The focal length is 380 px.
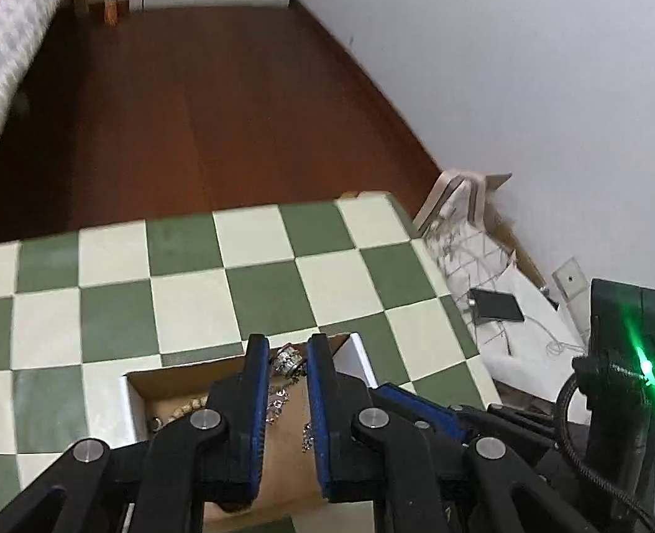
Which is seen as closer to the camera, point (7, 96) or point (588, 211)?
point (7, 96)

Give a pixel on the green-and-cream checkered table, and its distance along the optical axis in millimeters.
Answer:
(183, 283), 356 millimeters

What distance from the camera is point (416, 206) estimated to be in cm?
121.0

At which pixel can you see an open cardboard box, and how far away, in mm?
(360, 355), 291 mm

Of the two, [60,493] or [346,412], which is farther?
[346,412]

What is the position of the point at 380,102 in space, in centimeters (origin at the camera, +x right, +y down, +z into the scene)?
(22.0, -64.4, 140.5)

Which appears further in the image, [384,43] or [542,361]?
[384,43]

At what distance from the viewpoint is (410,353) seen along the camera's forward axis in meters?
0.385

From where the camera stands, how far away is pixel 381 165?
1266mm

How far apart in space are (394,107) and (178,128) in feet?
2.613

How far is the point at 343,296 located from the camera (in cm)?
40.0

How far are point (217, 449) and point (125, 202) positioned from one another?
0.999 metres

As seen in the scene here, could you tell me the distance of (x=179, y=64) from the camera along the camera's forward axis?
1308 millimetres

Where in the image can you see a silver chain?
(289, 361)

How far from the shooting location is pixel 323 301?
39.1 centimetres

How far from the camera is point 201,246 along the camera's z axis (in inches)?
15.14

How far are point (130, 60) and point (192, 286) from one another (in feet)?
4.660

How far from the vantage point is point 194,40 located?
1449 millimetres

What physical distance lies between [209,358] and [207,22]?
190.1 centimetres

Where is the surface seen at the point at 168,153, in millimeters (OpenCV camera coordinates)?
(-471, -337, 1032)
